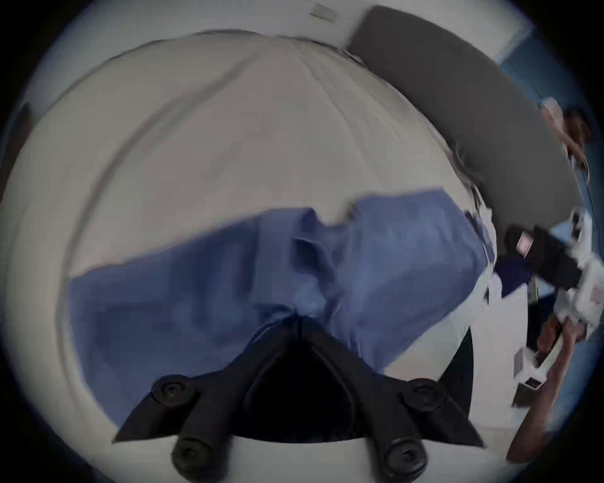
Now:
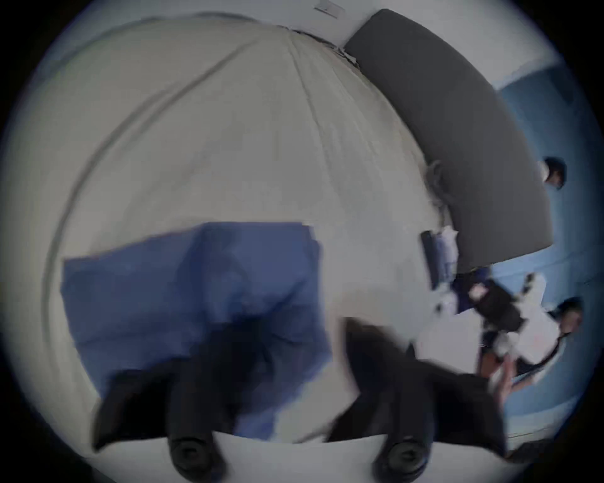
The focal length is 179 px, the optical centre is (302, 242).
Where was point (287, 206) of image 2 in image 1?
[329, 190]
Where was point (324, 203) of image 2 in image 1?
[365, 187]
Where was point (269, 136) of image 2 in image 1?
[297, 128]
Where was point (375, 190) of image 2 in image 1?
[411, 174]
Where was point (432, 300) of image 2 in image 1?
[482, 286]
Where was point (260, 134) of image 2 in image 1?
[288, 127]
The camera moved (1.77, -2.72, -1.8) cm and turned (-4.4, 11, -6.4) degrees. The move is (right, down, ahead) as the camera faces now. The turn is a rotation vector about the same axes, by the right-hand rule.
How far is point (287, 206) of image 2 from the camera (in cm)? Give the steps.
Same point in image 1: (329, 190)
Lens distortion: small
With the camera's turn undone = (329, 190) rotated by (4.4, -11, 6.4) degrees = (301, 177)
Parallax in y = 177 − 206 = -29 px
Pixels from centre = 177 − 242 = -65 px
Depth = (focal length × move down − pixels from centre × move ahead) ÷ parallax = (179 × (-2.72) − (-65) × (-1.8)) ÷ (-29) = (-486.88 − 117) ÷ (-29) = -603.88 ÷ (-29) = 20.8 cm
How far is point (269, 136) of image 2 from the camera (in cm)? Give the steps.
Same point in image 1: (297, 128)
Lens distortion: too large to triangulate
Depth by eye ≈ 21.4 cm
